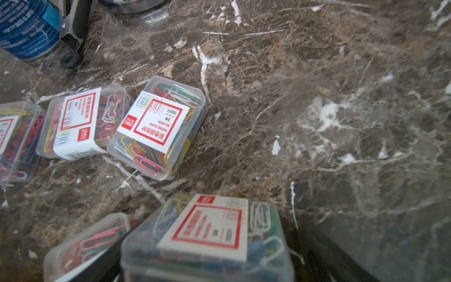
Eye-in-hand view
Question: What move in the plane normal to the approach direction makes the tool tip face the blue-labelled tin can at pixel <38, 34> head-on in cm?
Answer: The move is 23.2 cm left and 11.0 cm up.

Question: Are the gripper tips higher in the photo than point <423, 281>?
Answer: Yes.

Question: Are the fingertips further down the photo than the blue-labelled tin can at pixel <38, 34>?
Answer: Yes.

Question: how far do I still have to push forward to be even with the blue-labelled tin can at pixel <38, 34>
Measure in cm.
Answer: Something like 16.3 cm.

